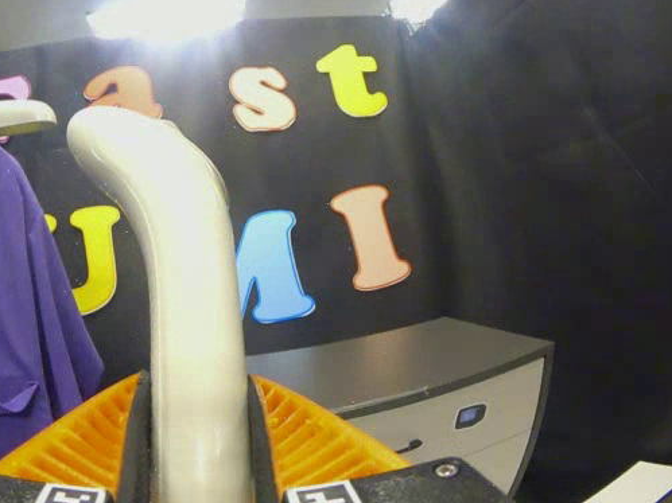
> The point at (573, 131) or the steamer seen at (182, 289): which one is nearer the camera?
The steamer seen at (182, 289) sits closer.
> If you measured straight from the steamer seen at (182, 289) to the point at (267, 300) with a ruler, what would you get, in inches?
Close to 35.7 in.
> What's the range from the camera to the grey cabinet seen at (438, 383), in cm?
53.0 cm from the camera.
